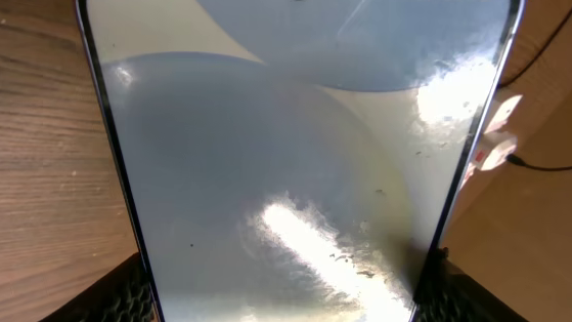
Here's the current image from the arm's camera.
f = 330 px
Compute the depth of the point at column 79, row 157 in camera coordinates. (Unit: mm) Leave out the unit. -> 184
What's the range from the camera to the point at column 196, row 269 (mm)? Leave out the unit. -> 85
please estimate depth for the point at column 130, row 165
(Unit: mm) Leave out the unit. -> 71
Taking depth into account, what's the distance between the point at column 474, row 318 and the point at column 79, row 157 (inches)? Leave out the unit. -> 7.8
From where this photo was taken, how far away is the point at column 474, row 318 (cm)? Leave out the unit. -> 7.0
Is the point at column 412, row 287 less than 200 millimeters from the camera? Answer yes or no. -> Yes
